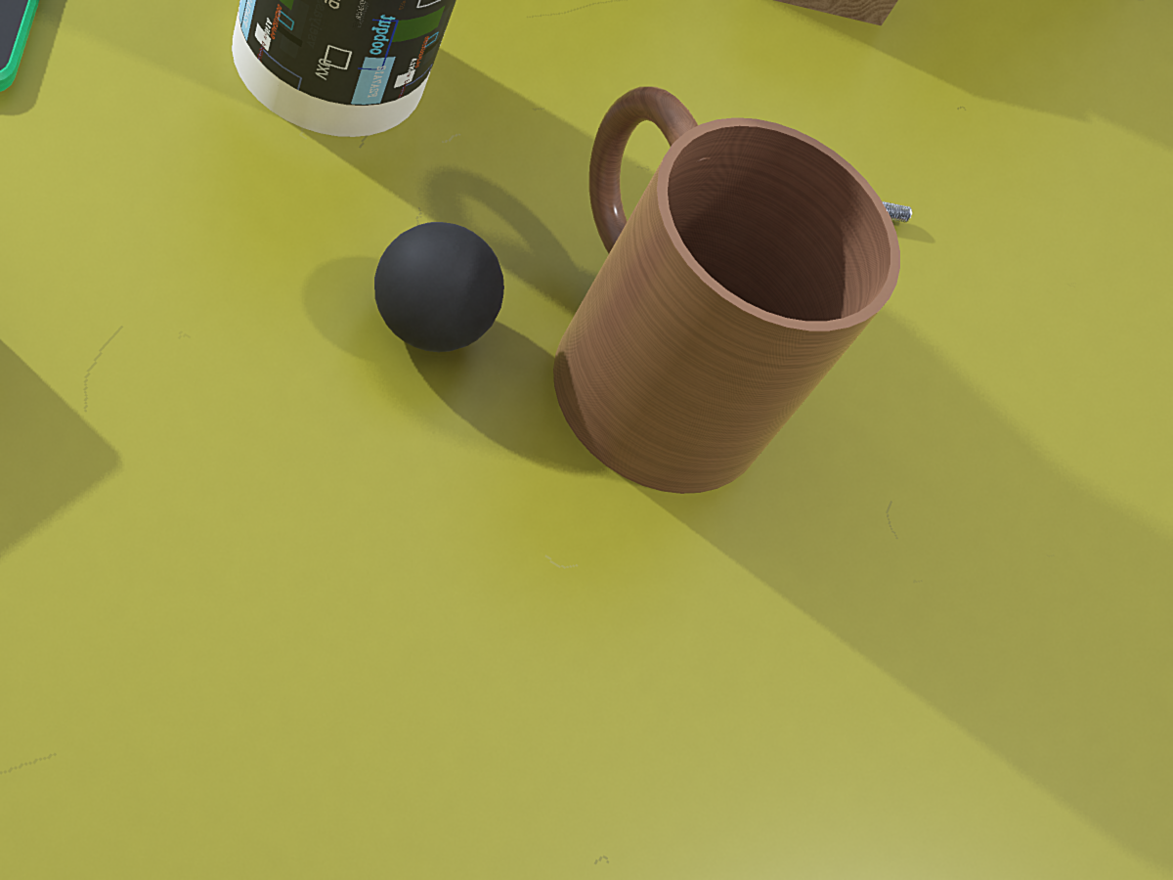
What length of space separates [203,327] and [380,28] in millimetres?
104

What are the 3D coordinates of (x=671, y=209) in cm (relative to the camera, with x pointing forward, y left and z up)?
(46.8, -2.5, 6.8)

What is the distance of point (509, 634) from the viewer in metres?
0.438

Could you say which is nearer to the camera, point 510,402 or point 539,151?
point 510,402

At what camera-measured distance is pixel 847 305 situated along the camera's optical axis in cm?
45.7

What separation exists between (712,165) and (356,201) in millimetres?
117

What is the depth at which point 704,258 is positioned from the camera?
495 mm

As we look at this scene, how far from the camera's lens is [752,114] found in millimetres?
581

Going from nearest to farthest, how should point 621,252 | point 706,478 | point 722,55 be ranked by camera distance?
point 621,252 < point 706,478 < point 722,55

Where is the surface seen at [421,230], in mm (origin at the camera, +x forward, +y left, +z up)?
(457, 48, 61)

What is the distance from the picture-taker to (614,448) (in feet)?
1.543

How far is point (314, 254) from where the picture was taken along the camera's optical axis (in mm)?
482

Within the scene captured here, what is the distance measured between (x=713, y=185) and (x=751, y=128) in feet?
0.083

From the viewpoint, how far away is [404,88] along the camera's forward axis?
503 mm

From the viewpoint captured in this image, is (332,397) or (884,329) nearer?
(332,397)

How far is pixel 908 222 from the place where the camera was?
579mm

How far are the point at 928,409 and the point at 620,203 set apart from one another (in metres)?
0.128

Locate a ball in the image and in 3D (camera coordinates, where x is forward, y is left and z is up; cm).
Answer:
(439, 286), at (44.8, 4.2, 4.3)
